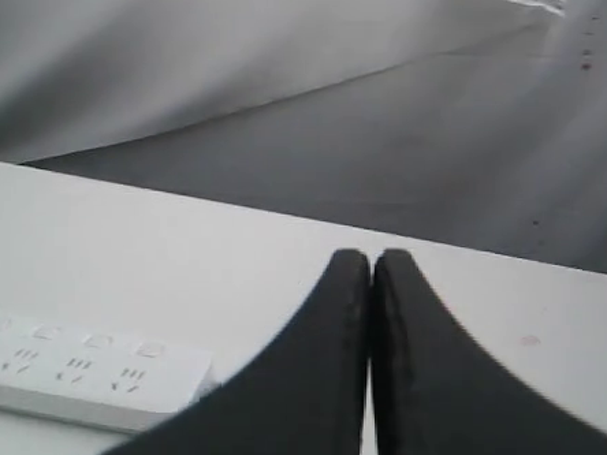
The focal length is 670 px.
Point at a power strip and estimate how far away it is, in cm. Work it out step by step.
Position in the image: (110, 380)
Edge pixels: (55, 417), (72, 327)
Size in pixels = √((72 - 55)² + (417 - 327)²) = 92 px
Physical size ≈ 7.1 cm
Distance from the camera = focal length · physical size / size in pixels = 670 · 7.1 / 92 = 51.7 cm
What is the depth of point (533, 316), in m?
0.623
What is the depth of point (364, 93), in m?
0.932
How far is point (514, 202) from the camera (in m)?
0.956
